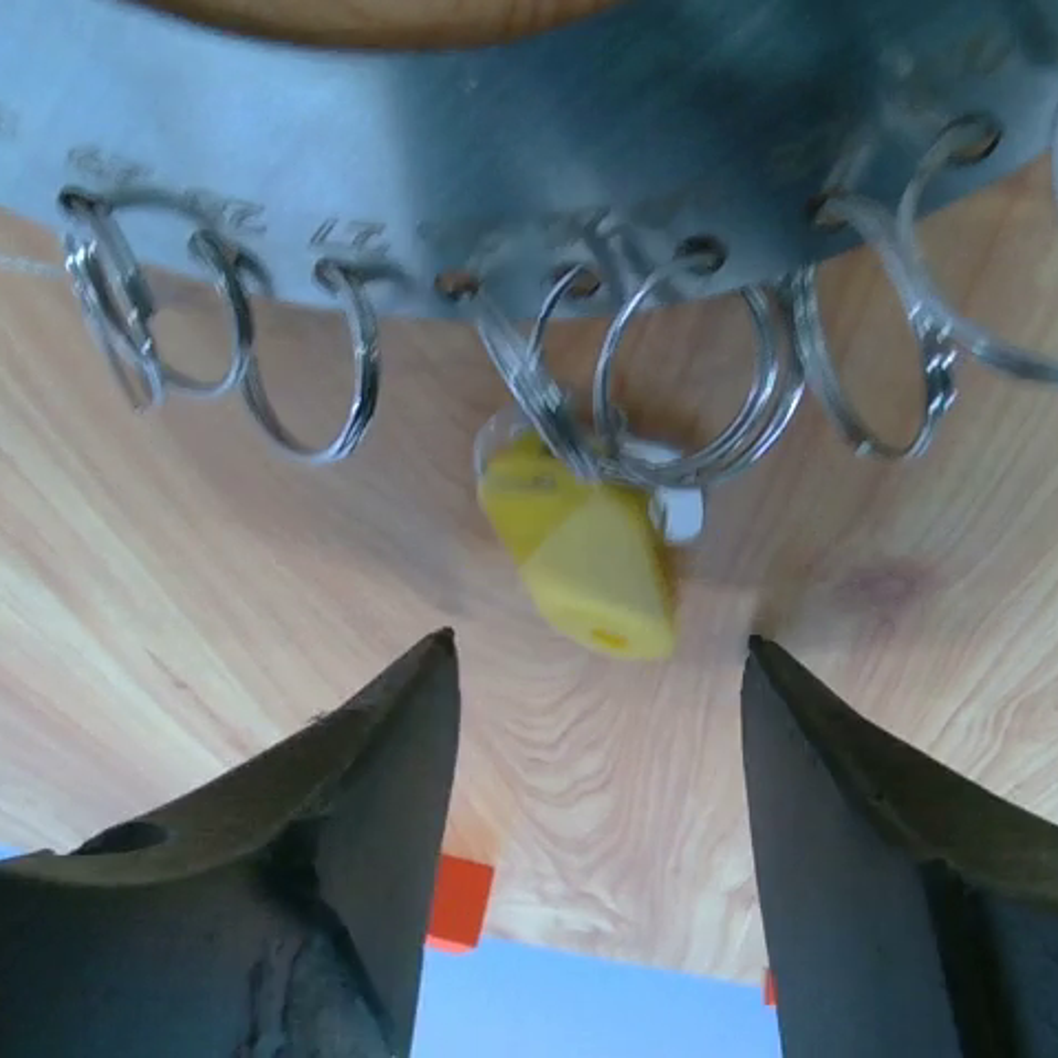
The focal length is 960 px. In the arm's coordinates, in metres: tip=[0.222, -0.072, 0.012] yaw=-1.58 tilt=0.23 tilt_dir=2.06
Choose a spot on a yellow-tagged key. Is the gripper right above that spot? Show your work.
Yellow-tagged key: pixel (585, 563)
Going straight down, the gripper lands at: (601, 649)
Offset right in the image ≈ -0.002 m
Offset up in the image ≈ 0.026 m
Image right, in the arm's axes = (cos(yaw), sin(yaw)) = (cos(-1.58), sin(-1.58)) = (-0.009, -1.000)
Image up, in the arm's axes = (-sin(yaw), cos(yaw)) = (1.000, -0.009)
Move = offset right · image right + offset up · image up = -0.002 · (-0.009, -1.000) + 0.026 · (1.000, -0.009) = (0.026, 0.002) m
New position = tip + move = (0.222, -0.072) + (0.026, 0.002) = (0.248, -0.070) m
Distance to move = √(0.026² + 0.002²) = 0.026 m
Lined up (within 0.02 m)? 0.026 ≥ 0.02, so no
